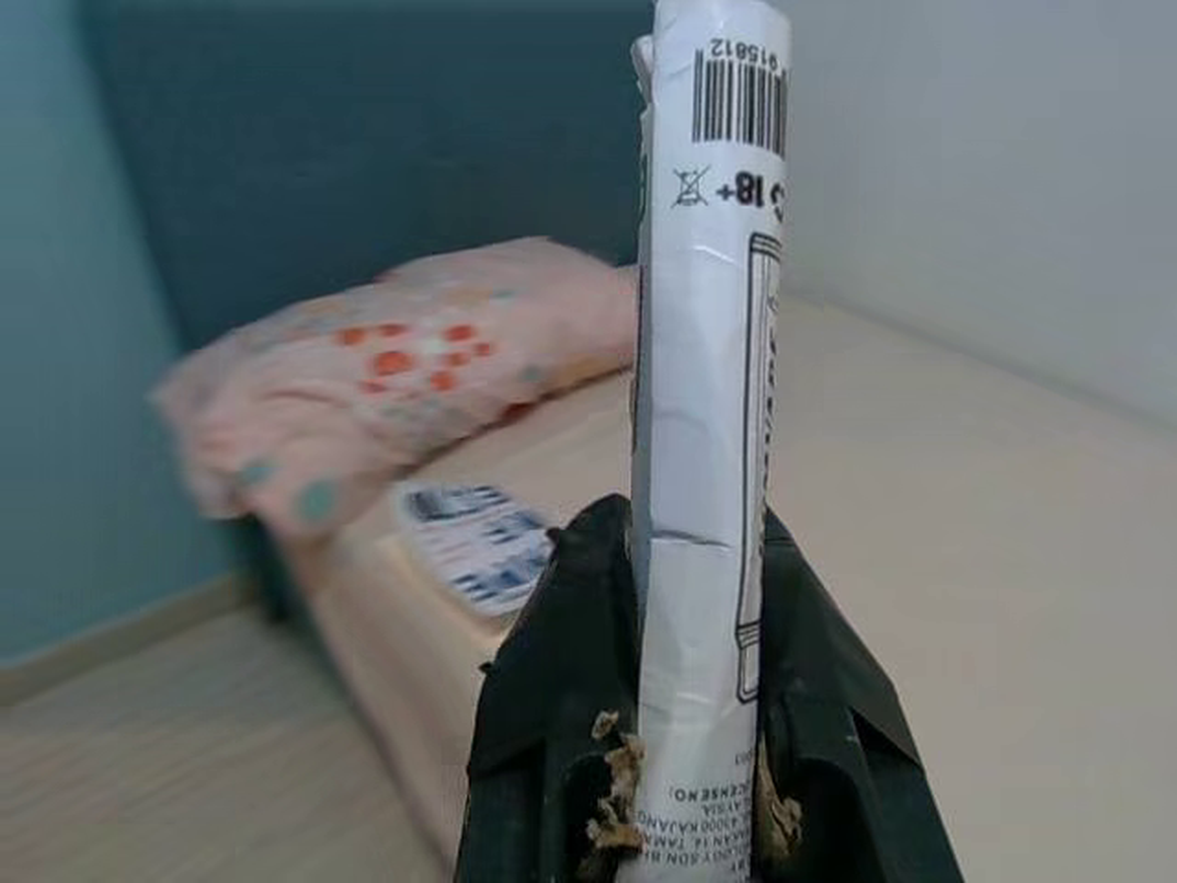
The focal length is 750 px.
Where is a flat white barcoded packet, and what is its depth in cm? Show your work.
Location: (710, 368)
Edges: (635, 439), (769, 443)
Size in the image = √((769 - 635)² + (443 - 439)²) = 134 px
Physical size ≈ 1.3 cm
Distance from the camera = focal length · physical size / size in the image = 750 · 1.3 / 134 = 7.3 cm
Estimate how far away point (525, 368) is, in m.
0.889
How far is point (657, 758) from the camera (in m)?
0.067
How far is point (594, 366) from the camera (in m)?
0.969
